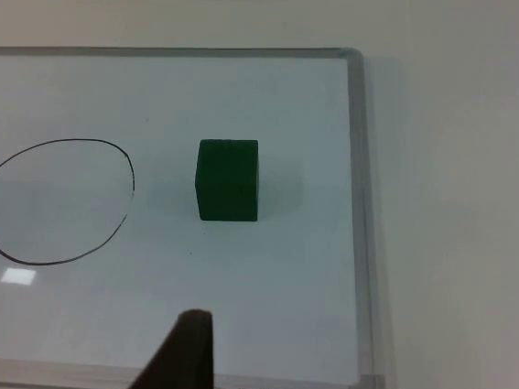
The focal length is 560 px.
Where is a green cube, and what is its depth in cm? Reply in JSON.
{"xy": [228, 165], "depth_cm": 43.8}
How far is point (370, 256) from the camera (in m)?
0.439
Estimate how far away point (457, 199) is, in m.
0.470
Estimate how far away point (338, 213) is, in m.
0.466
